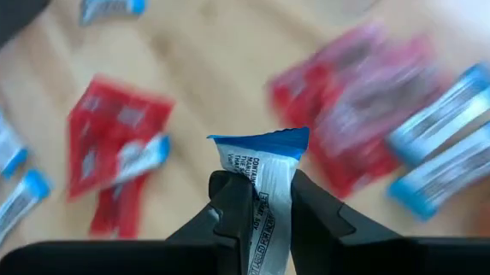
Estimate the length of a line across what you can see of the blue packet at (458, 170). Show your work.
True span: about 2.7 cm
Endpoints: (446, 150), (467, 184)
Span in pixels = sqrt((467 - 446)^2 + (184 - 150)^2) = 40 px
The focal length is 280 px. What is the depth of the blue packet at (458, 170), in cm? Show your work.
Depth = focal length * true span / span in pixels = 280 * 2.7 / 40 = 18.9 cm
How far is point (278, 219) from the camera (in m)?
0.091
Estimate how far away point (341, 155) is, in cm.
22.4
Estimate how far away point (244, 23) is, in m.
0.288
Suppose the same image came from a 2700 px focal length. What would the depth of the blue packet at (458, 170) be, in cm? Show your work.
Depth = focal length * true span / span in pixels = 2700 * 2.7 / 40 = 182.3 cm
